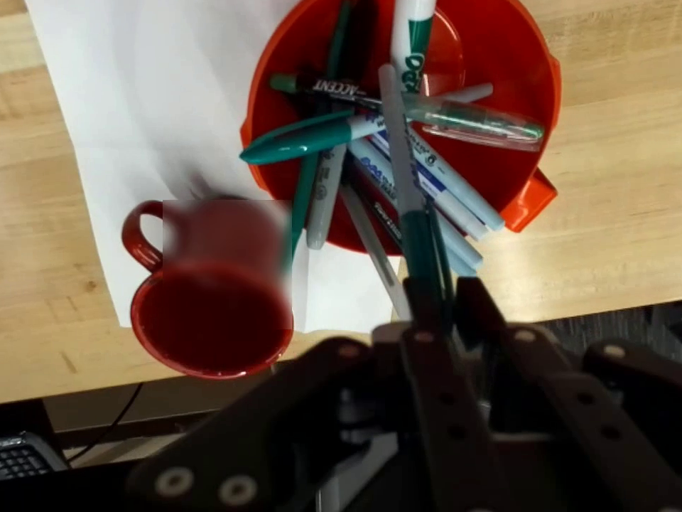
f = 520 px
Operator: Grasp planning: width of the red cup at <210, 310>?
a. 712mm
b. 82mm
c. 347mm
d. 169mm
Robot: b
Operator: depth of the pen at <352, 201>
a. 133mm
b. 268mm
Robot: b
